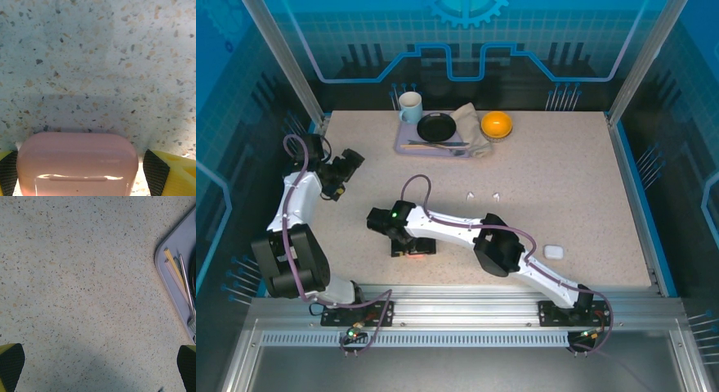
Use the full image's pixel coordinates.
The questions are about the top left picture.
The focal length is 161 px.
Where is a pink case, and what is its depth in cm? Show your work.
Location: (77, 157)
Edges: (16, 164), (138, 164)
Span in pixels = 138 - 16 = 122 px
Real span ≈ 5.9 cm
Depth = focal length × real span / span in pixels = 161 × 5.9 / 122 = 7.8 cm
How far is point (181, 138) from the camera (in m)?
0.089
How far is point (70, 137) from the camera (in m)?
0.079
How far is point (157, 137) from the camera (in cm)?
8.9
